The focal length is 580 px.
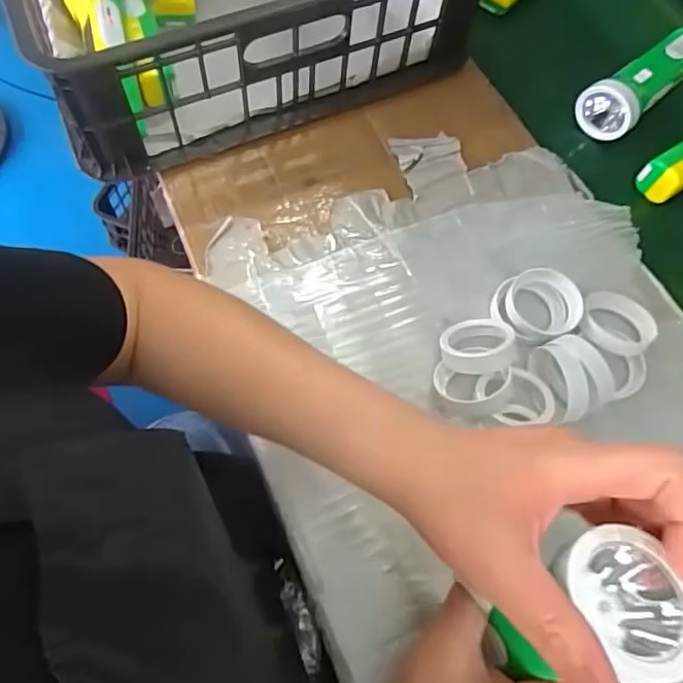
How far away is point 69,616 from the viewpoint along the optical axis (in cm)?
20.5

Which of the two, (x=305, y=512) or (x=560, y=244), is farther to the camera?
(x=560, y=244)

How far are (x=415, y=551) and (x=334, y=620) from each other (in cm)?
6.5

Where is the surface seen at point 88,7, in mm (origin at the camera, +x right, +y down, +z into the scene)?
(-224, -295, 463)

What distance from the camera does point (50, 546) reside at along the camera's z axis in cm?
21.1

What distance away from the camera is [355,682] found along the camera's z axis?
14.78 inches

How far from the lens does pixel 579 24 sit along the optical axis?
2.187ft

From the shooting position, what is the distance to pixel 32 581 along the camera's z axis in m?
0.201

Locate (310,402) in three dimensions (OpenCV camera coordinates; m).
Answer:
(-0.017, 0.028, 0.304)

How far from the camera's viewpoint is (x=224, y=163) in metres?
0.502

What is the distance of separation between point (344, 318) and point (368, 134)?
0.629ft

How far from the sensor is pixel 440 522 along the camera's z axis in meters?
0.266

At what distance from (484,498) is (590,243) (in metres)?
0.314

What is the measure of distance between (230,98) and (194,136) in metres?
0.047

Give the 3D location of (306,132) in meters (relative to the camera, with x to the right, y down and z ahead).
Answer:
(-0.034, -0.197, 0.516)

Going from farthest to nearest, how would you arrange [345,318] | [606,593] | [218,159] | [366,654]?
[218,159]
[345,318]
[366,654]
[606,593]

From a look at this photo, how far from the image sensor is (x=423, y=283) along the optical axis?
471 millimetres

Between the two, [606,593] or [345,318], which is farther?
[345,318]

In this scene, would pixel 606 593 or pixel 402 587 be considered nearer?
pixel 606 593

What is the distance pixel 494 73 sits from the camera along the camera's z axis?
0.631 metres

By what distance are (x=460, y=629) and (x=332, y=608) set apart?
0.094 m

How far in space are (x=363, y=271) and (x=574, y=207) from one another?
0.197 meters

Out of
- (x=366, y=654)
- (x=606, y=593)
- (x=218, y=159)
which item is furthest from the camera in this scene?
(x=218, y=159)
